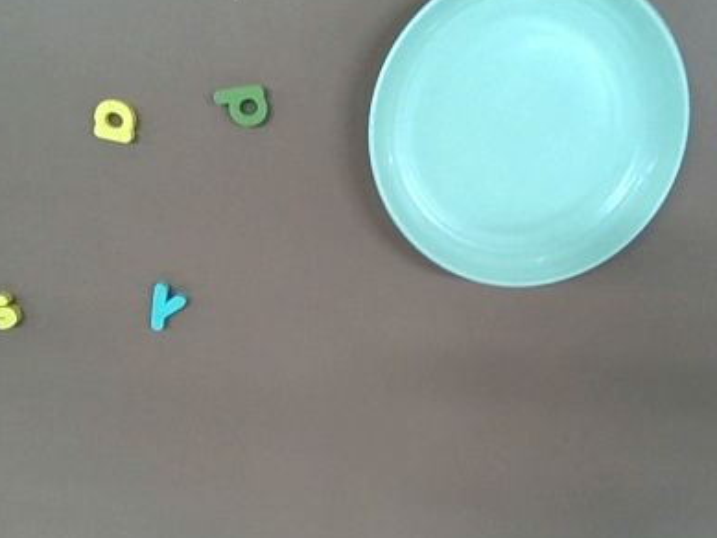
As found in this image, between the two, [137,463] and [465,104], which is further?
[137,463]

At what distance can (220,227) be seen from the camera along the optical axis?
492mm

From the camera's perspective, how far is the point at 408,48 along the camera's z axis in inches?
17.27

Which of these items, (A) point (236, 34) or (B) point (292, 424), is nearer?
(A) point (236, 34)

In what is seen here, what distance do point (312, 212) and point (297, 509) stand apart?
0.240 m

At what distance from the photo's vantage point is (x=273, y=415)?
0.533 meters

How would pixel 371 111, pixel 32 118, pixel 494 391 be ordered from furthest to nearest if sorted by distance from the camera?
pixel 494 391 → pixel 32 118 → pixel 371 111

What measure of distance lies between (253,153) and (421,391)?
0.209 m

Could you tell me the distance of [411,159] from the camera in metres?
0.470

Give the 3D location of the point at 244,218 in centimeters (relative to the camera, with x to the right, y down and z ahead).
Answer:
(-7.8, -3.4, 49.0)

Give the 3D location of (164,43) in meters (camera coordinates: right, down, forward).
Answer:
(-0.121, -0.141, 0.458)

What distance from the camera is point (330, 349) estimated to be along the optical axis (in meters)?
0.517

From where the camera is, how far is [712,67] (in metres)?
0.458

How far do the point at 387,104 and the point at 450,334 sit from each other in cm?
16.9

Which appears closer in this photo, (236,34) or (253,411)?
(236,34)

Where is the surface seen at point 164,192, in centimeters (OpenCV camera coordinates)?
(-13.0, -5.1, 48.6)

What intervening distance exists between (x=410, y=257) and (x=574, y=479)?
223 mm

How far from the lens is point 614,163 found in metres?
0.470

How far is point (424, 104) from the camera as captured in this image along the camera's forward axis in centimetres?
46.1

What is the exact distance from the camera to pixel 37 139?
0.476 meters

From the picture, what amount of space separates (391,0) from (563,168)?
153 mm

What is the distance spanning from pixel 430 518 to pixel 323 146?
302 millimetres

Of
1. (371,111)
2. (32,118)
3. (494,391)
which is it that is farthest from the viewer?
(494,391)
